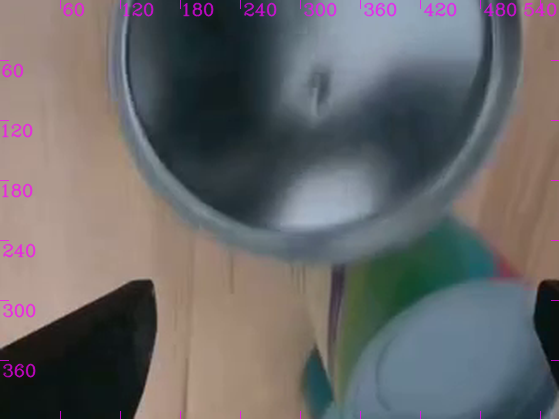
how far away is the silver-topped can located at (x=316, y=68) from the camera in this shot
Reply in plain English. Maybe 0.095 m.
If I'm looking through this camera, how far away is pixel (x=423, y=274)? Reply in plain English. Pixel (x=423, y=274) sits about 0.139 m away.
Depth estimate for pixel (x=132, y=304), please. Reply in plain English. Maybe 0.095 m.
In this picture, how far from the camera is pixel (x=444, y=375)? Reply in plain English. The depth is 0.153 m.
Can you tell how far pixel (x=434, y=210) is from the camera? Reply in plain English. Approximately 0.109 m.
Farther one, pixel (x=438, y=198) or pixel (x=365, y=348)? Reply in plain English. Pixel (x=365, y=348) is deeper.
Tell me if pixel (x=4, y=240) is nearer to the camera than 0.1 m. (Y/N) N
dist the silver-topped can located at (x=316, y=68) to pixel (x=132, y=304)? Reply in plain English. About 0.052 m, straight-line.
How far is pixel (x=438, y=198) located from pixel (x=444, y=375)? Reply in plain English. Around 0.069 m.
